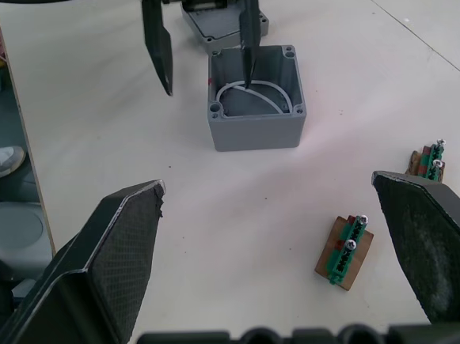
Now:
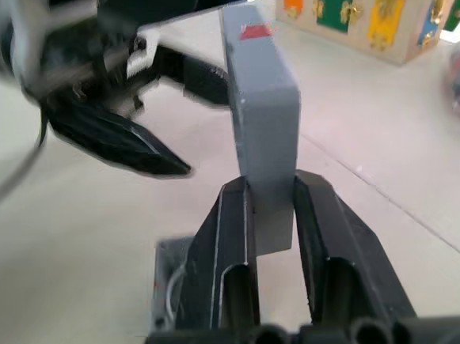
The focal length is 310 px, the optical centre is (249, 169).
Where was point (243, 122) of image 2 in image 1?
moved
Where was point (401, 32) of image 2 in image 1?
out of view
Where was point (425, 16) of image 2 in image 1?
out of view
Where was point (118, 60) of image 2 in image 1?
out of view
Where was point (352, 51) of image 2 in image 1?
out of view
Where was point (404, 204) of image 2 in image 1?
[449, 53]
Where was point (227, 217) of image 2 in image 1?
on the gripper
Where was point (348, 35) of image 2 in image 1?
out of view
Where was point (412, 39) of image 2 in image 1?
out of view
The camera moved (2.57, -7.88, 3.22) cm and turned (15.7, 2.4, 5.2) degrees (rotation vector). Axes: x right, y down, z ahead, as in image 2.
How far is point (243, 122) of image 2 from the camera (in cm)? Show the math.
Same point in image 1: it moved, so can't triangulate
Depth by eye ~ 7.9 cm
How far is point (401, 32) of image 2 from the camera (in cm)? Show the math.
Same point in image 1: out of view, so can't triangulate
Depth by eye ~ 46.6 cm
